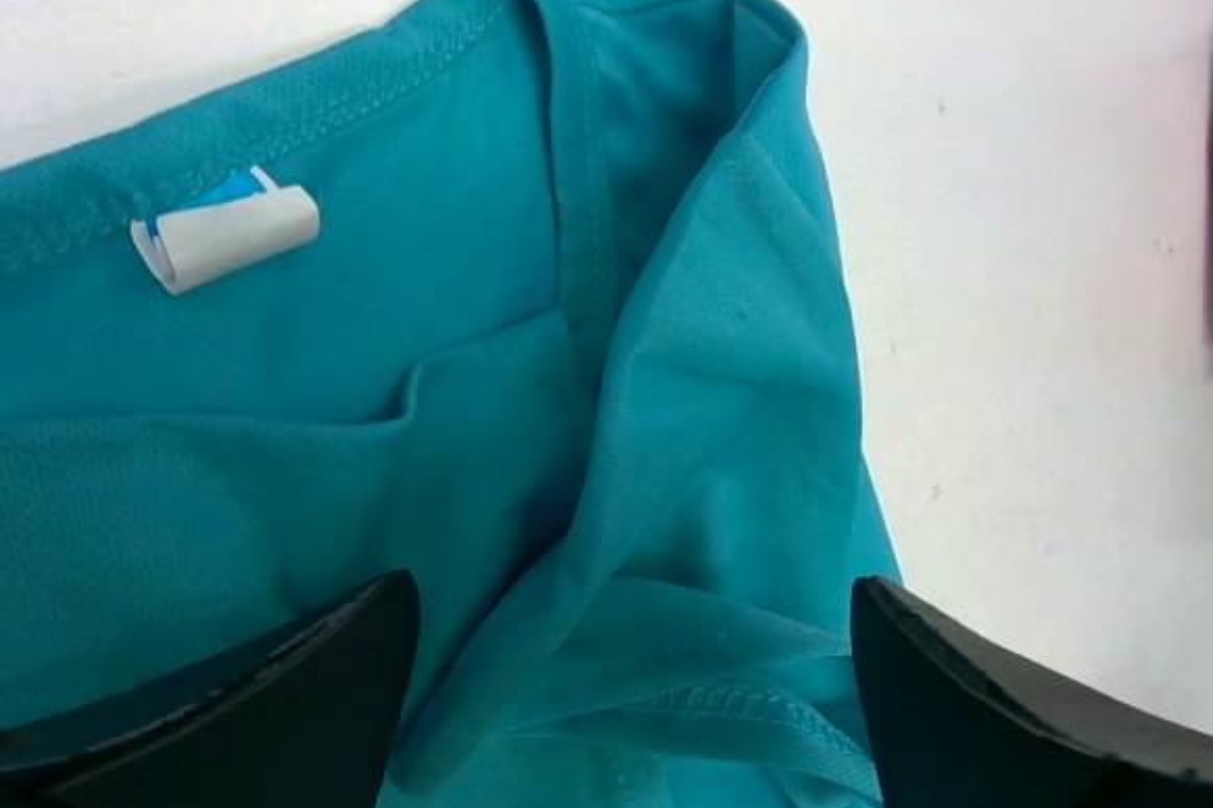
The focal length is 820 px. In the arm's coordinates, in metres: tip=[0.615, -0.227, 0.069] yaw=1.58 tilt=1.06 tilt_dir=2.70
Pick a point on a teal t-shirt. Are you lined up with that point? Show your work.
Teal t-shirt: at (550, 376)
Going straight down, the gripper lands at: (577, 582)
Gap right in the picture ≈ 0.004 m
Gap up in the picture ≈ 0.045 m
Picture right, in the arm's axes = (cos(yaw), sin(yaw)) = (cos(1.58), sin(1.58)) = (-0.009, 1.000)
Picture up, in the arm's axes = (-sin(yaw), cos(yaw)) = (-1.000, -0.009)
Move = gap right × picture right + gap up × picture up = 0.004 × (-0.009, 1.000) + 0.045 × (-1.000, -0.009) = (-0.045, 0.004) m
Goal = tip + move = (0.615, -0.227) + (-0.045, 0.004) = (0.570, -0.223) m
Distance to move = √((-0.045)² + 0.004²) = 0.045 m
Lined up (within 0.02 m)? 0.045 ≥ 0.02, so no
